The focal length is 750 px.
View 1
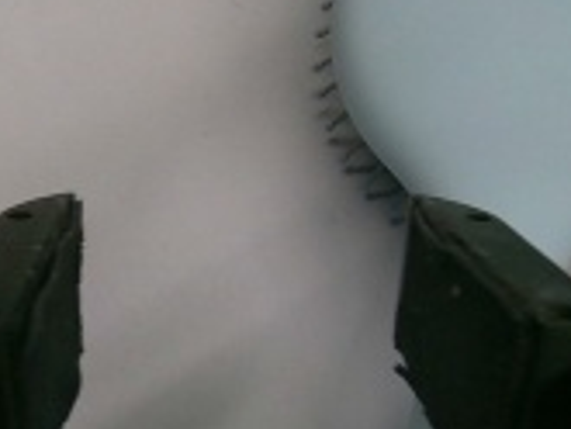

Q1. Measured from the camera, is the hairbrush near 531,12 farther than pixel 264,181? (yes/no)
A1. no

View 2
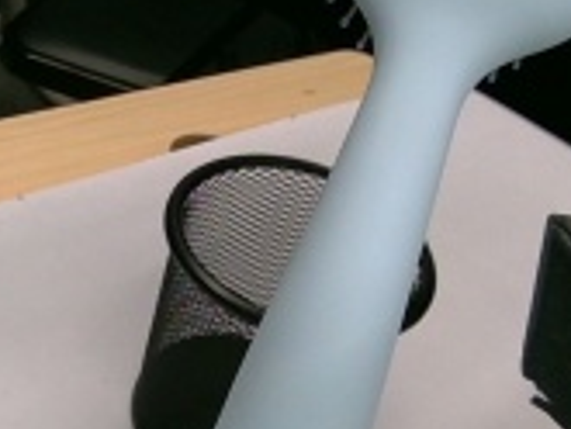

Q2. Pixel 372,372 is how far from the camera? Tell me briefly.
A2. Looks like 147mm.

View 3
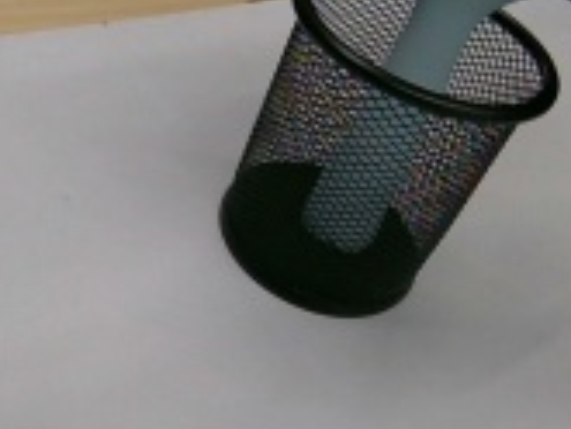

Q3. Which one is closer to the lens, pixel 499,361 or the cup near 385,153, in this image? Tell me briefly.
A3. The cup near 385,153, it seems.

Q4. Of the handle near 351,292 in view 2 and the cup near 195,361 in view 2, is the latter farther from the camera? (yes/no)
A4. yes

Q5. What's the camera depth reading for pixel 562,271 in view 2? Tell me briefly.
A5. Looks like 101mm.

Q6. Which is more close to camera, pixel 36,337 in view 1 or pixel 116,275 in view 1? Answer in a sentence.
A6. Pixel 36,337 in view 1 is closer to the camera.

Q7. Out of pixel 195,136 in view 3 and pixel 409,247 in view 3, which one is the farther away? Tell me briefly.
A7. pixel 195,136 in view 3

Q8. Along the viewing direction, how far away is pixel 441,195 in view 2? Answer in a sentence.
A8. The depth is 489mm.

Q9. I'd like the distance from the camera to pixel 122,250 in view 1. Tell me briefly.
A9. Looks like 151mm.

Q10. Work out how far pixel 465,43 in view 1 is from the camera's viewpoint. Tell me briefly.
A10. Depth: 143mm.

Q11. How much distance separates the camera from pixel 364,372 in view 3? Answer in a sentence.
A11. I'd estimate 270mm.

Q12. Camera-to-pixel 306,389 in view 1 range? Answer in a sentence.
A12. Pixel 306,389 in view 1 sits about 146mm away.

